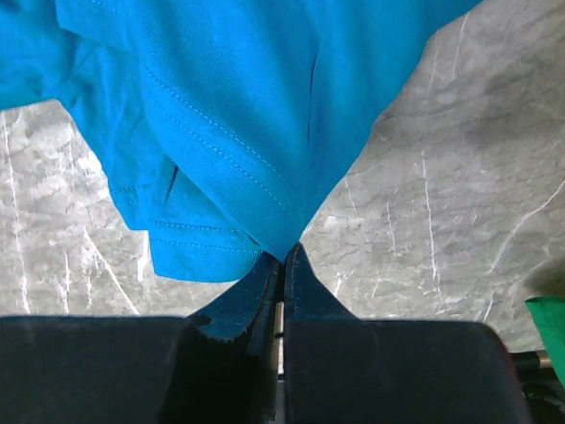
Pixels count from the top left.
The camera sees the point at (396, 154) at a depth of 0.197 m.
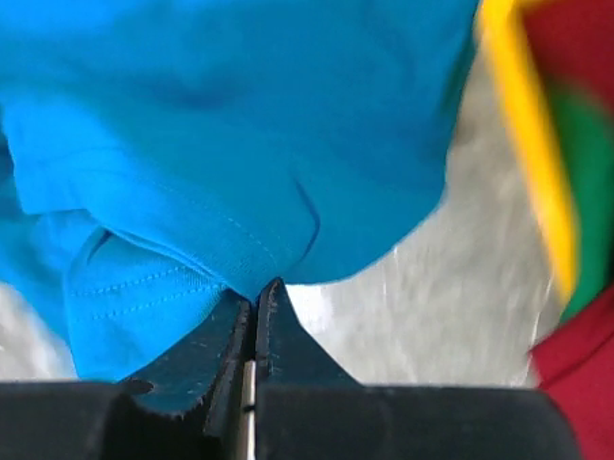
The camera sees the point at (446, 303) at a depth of 0.336 m.
